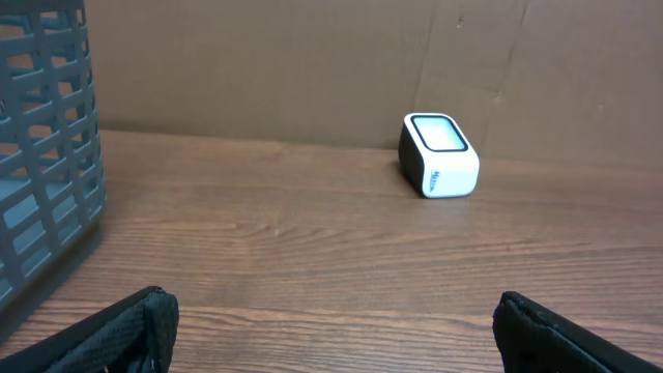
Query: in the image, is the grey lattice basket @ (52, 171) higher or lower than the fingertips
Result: In the image, the grey lattice basket @ (52, 171) appears higher than the fingertips.
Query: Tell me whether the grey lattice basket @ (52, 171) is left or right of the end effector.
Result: That's left.
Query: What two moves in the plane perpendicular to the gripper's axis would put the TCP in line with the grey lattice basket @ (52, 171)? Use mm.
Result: Shift 212 mm left and 28 mm down.
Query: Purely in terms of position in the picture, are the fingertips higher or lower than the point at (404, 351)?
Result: The fingertips are higher in the picture.
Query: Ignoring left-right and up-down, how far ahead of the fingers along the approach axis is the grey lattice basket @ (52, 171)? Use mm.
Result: About 161 mm along the axis.
